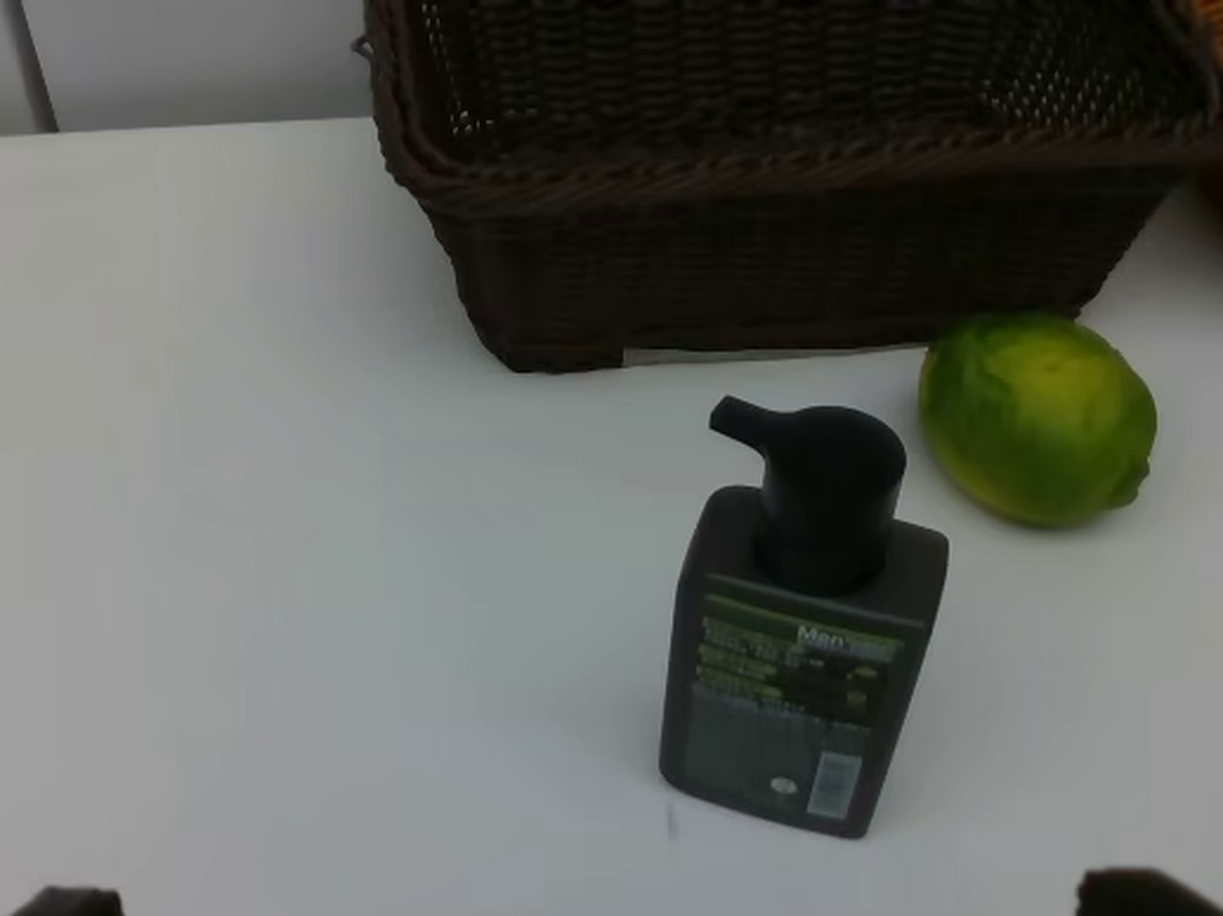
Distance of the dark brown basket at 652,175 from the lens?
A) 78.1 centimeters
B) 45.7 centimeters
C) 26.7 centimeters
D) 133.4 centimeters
B
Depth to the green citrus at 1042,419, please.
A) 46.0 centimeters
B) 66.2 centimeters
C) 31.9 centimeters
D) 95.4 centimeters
A
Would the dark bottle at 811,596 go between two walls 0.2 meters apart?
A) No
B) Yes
B
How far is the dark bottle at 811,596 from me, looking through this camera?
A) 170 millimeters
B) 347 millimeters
B
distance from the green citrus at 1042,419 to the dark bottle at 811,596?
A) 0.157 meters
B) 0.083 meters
A
